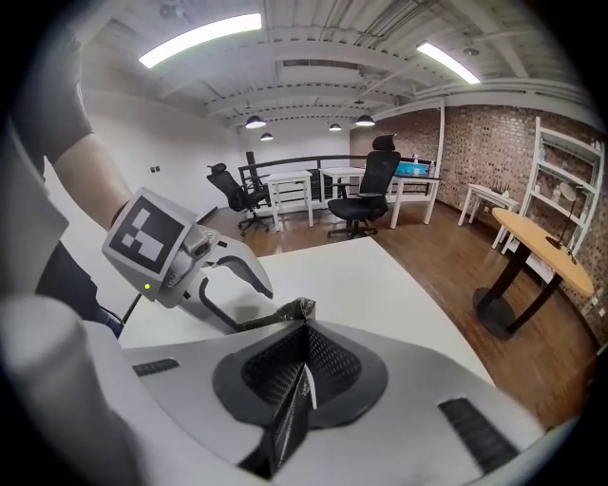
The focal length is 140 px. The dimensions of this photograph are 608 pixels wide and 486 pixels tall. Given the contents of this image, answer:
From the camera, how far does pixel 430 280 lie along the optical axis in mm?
1068

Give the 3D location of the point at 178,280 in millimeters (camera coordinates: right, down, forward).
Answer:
(-138, 38, 123)

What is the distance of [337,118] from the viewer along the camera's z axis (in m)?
4.829

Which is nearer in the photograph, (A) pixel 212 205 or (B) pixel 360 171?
(B) pixel 360 171

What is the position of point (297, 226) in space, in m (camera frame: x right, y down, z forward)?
(-0.127, -0.293, 2.194)

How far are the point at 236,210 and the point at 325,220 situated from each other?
1.403 meters

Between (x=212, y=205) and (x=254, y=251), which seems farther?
(x=212, y=205)

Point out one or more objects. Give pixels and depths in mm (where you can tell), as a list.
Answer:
- white desk (381, 275): 253 mm
- crumpled black plastic garbage bag (275, 315)

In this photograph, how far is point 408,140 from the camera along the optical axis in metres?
3.014

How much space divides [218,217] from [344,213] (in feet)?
9.581

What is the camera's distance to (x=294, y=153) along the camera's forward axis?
5.485 m

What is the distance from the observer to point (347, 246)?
0.337 meters

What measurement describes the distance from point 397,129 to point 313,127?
10.958 feet

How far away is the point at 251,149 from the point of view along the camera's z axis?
510.0 cm

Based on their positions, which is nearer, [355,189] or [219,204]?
[355,189]

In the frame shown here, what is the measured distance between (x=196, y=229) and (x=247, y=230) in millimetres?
2315

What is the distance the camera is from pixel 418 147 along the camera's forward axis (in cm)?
277.4

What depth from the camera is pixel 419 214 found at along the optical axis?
2.232 metres
